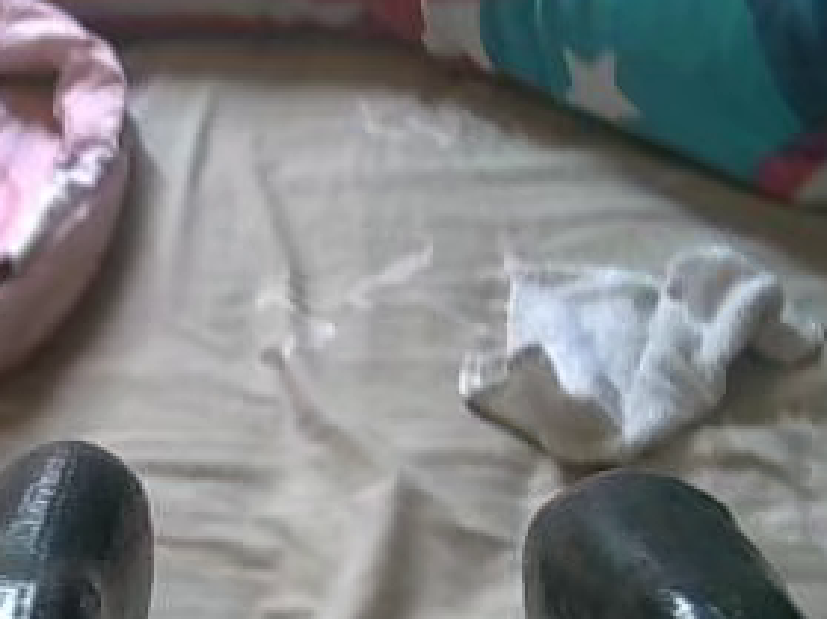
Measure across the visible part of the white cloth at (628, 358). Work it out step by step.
Physical size: about 20.1 cm
Edges: (461, 376), (821, 338)
Apparent size = sqrt((821 - 461)^2 + (376 - 338)^2) = 362 px
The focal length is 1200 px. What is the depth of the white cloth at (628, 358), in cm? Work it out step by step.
Distance from the camera = focal length * physical size / apparent size = 1200 * 20.1 / 362 = 66.6 cm
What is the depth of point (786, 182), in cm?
72.8
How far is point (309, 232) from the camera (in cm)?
81.1
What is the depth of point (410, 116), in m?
0.894
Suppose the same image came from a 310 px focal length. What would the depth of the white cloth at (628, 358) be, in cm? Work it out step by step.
Distance from the camera = focal length * physical size / apparent size = 310 * 20.1 / 362 = 17.2 cm
